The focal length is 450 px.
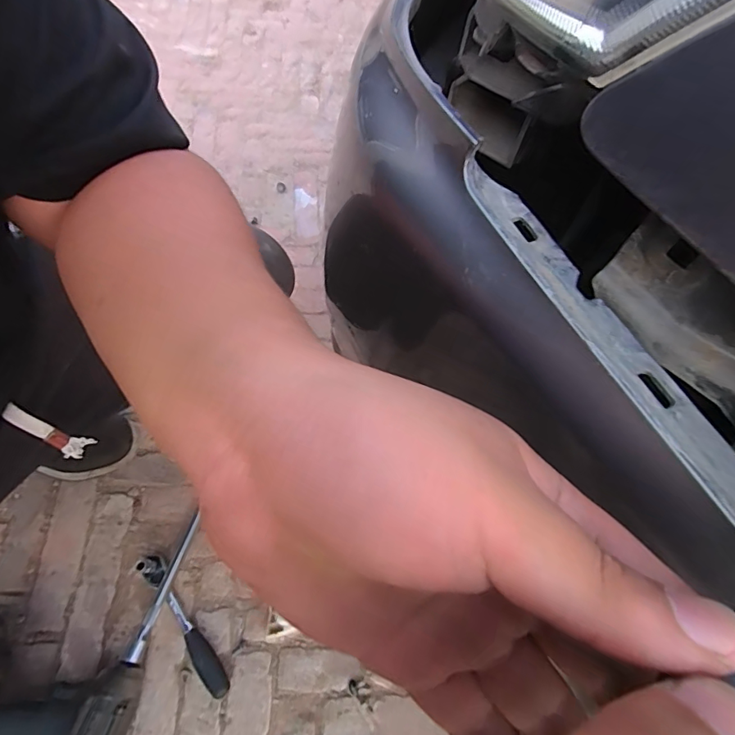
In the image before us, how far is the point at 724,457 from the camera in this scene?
13.6 cm

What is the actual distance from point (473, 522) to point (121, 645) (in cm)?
67.5

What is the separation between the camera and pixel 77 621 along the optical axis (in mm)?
580

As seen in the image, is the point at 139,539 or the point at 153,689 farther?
the point at 139,539

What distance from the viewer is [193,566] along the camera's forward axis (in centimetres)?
62.5

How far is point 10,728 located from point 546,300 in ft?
2.291

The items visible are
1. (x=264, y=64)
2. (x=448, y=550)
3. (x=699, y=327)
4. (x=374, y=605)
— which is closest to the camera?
(x=448, y=550)

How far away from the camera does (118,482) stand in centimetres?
66.7

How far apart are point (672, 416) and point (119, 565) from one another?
699mm

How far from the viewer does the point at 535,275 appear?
0.170m

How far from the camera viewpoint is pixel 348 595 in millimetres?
118

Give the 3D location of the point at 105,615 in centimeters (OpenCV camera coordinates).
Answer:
(-34.5, 32.7, 58.7)

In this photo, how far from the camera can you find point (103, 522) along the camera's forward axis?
2.103ft

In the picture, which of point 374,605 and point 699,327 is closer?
point 374,605

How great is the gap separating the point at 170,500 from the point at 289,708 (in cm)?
32.0

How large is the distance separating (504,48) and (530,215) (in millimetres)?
93

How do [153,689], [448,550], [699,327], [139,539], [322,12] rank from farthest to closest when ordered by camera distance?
[322,12]
[139,539]
[153,689]
[699,327]
[448,550]

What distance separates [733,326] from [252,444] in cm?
17.6

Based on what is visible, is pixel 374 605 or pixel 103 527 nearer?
pixel 374 605

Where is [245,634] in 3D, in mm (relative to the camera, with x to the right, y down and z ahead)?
(-161, 353, 590)

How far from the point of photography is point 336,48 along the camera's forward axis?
1.399 metres

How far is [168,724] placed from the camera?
53.9cm

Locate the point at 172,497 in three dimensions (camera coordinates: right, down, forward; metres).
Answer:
(-0.293, 0.195, 0.668)
